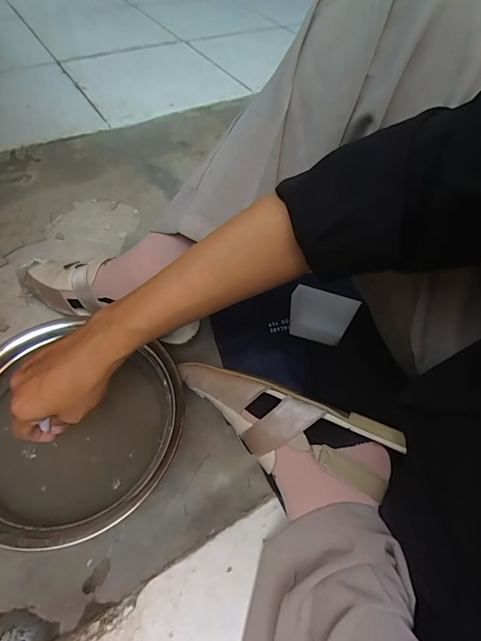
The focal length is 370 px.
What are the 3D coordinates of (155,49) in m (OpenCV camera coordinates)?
(-0.249, -0.794, 1.047)

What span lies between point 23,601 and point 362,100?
0.524 metres

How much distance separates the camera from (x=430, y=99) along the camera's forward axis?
270 mm

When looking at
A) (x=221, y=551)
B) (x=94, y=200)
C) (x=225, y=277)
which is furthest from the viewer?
(x=94, y=200)

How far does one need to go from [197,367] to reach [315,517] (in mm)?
190

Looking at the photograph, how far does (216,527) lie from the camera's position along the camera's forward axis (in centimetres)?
39.7

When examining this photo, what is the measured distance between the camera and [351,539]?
0.330 m

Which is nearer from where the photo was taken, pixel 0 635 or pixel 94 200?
pixel 0 635

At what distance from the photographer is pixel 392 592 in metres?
0.326

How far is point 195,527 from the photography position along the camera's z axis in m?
0.396

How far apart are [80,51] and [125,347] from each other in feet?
4.652

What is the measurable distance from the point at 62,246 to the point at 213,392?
0.384 metres

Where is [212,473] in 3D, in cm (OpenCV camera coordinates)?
(-3.3, 17.2, 42.8)

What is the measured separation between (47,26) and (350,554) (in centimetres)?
167.5

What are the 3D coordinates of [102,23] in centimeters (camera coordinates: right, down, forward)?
(-46.7, -100.1, 119.3)

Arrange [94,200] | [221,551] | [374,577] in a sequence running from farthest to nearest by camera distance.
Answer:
1. [94,200]
2. [221,551]
3. [374,577]

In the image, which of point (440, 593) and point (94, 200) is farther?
point (94, 200)

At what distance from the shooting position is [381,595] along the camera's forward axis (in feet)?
1.039

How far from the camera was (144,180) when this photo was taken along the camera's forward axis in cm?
70.5

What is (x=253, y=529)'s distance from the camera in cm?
39.8

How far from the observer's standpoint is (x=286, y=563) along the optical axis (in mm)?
364

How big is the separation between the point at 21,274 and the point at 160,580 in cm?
42.7

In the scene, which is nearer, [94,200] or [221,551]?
[221,551]
